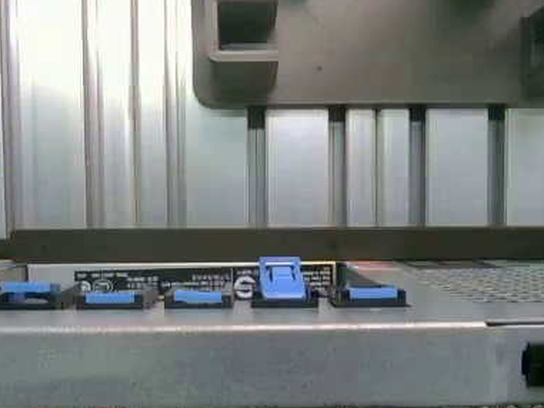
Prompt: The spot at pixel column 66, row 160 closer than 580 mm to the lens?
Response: yes

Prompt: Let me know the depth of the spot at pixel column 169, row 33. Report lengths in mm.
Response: 277

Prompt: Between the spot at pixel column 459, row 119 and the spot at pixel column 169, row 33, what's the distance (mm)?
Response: 147

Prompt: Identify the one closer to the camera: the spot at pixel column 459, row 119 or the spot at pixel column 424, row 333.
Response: spot at pixel column 424, row 333

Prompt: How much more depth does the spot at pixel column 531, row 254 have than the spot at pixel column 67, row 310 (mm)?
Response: 139

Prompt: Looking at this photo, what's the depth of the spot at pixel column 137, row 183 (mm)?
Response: 274

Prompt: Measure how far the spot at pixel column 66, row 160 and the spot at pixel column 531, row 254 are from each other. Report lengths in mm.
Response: 226

